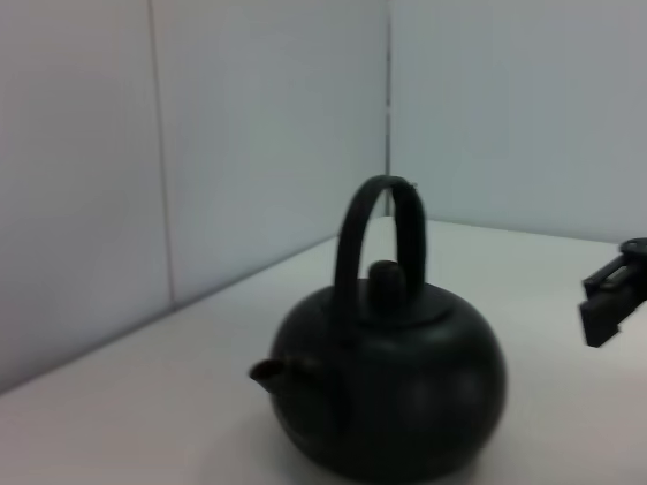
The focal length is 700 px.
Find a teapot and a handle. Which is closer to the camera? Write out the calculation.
Teapot: at (383, 370), depth ~ 35.2 cm
Handle: at (409, 207), depth ~ 42.0 cm
Depths: 35.2 < 42.0
Answer: teapot
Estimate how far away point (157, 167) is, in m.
0.597
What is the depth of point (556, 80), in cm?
81.9
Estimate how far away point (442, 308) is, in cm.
38.8
